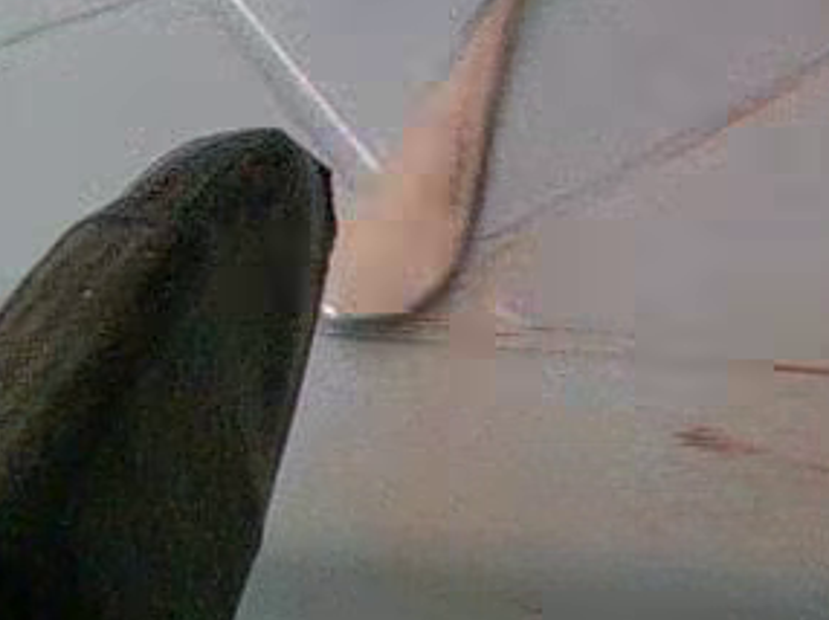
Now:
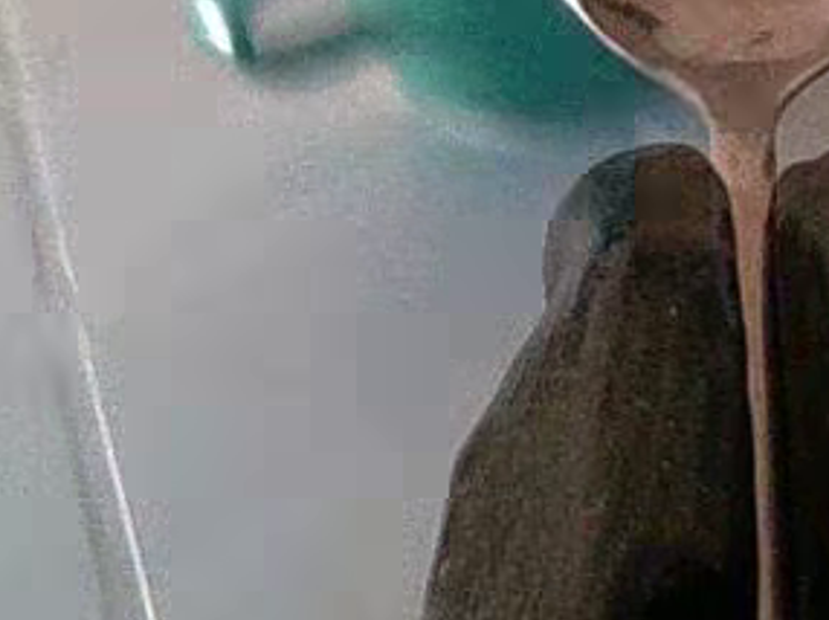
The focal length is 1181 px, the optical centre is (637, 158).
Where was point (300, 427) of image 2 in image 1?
out of view
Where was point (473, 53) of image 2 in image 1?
out of view
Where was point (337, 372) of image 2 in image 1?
out of view
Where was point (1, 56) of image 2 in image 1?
out of view
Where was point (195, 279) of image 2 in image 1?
out of view
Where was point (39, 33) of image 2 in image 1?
out of view
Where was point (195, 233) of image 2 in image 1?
out of view
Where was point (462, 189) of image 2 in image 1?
out of view
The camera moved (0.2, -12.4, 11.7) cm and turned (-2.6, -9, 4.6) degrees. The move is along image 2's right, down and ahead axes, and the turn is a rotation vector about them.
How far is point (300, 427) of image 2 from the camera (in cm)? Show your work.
Same point in image 1: out of view, so can't triangulate
Estimated depth ~ 18.4 cm
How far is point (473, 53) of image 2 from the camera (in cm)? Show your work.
Same point in image 1: out of view, so can't triangulate
Estimated depth ~ 21.4 cm
